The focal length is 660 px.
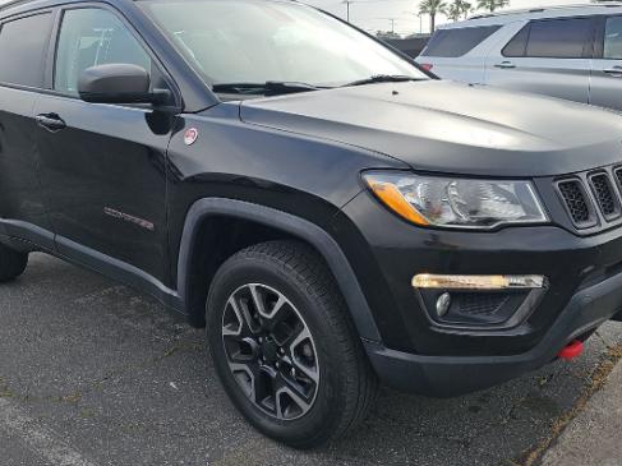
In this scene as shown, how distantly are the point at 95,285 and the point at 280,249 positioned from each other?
2381 mm

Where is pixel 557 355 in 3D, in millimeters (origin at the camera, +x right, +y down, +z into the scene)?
(780, 387, 2104)

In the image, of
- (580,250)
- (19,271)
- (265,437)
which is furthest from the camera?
(19,271)

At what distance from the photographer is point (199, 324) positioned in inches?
109

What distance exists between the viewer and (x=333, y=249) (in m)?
2.09

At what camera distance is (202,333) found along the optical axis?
11.5 ft

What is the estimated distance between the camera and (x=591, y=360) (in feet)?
9.99

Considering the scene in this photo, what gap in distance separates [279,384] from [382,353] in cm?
55

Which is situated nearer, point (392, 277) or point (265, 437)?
point (392, 277)

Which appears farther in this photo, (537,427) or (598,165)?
(537,427)

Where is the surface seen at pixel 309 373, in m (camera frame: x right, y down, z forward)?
(0.00, 0.49, 2.32)

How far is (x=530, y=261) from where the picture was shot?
6.31 feet

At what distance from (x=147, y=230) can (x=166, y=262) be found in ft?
0.56

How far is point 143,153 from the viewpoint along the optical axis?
2.72 metres

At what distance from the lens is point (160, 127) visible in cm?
266

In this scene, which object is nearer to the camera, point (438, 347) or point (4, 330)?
point (438, 347)

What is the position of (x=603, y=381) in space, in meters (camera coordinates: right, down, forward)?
(1.25, 0.63, 2.85)

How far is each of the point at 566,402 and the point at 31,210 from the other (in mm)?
2813

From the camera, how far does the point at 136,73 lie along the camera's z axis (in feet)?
8.29

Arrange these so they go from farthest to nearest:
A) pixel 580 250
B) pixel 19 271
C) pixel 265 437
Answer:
pixel 19 271 > pixel 265 437 > pixel 580 250

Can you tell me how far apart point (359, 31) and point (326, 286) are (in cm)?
209

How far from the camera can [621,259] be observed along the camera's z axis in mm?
2124

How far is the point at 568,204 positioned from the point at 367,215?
616 millimetres
